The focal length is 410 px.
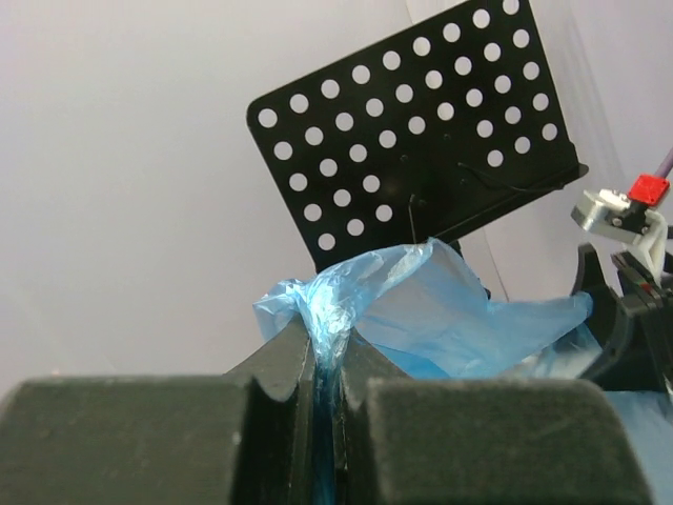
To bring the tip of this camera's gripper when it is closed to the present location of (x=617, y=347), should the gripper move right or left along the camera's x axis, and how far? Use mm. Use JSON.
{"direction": "right", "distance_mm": 204}

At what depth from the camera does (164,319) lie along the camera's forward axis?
658 mm

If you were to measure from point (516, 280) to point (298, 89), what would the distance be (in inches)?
27.87

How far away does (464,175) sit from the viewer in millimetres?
556

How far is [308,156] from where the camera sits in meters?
0.521

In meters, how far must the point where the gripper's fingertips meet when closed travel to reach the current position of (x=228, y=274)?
0.575

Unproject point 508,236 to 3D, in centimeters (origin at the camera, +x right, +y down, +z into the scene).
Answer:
(39.8, -4.4, 90.8)

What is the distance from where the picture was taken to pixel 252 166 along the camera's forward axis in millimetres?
697

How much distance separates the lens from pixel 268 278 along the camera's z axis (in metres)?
0.732

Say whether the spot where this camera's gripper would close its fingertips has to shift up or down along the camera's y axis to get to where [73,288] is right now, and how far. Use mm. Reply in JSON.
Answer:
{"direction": "down", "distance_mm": 29}

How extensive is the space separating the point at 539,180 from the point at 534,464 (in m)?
0.623

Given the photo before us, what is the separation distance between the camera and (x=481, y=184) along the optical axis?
1.842 feet

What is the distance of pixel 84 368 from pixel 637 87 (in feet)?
2.961

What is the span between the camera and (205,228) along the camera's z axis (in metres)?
0.674

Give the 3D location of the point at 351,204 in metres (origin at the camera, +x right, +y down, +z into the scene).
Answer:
(0.031, -0.068, 0.541)

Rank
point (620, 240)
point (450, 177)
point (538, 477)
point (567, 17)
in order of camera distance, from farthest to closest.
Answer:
point (567, 17), point (450, 177), point (620, 240), point (538, 477)

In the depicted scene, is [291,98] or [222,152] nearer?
[291,98]

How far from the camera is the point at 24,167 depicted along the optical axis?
557mm

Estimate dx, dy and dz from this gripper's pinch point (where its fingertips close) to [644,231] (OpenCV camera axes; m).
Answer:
(0.221, -0.035, 0.134)

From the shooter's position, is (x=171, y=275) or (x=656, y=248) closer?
(x=656, y=248)

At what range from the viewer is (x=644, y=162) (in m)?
0.616

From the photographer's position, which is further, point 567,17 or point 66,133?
point 567,17

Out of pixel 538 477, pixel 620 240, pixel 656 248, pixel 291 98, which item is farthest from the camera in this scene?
pixel 291 98

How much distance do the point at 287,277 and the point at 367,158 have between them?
297 mm

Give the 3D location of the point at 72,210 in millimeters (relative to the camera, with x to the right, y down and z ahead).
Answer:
(-368, -65, 587)

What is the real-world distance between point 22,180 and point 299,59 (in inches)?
18.35

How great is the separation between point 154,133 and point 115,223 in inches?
5.87
